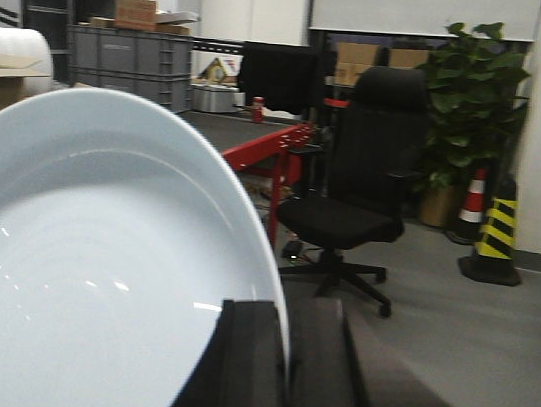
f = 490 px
(1) Find the distance between the spot at column 135, row 332 and the camera.
Solution: 0.5 feet
(2) How far is the spot at column 375, row 102 to the spot at column 416, row 330?
Solution: 3.4 feet
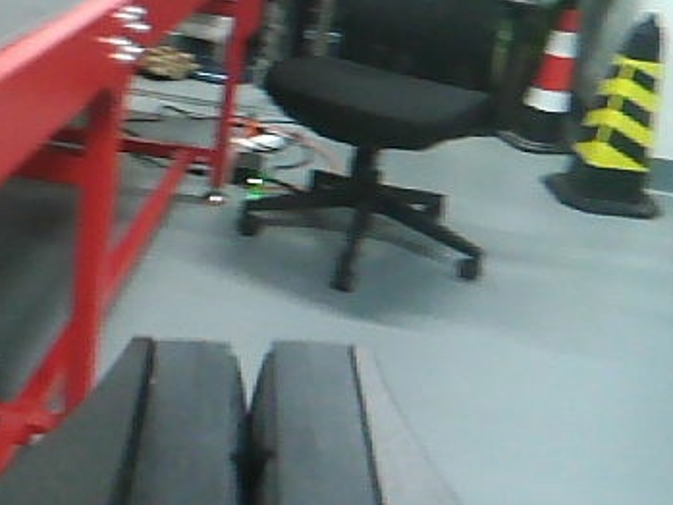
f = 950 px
(3) Find the distance between the spot at column 396, row 494 and the camera.
Solution: 0.3 feet
(4) How far is the spot at column 623, row 359 to the spot at column 359, row 313?
Solution: 1.9 feet
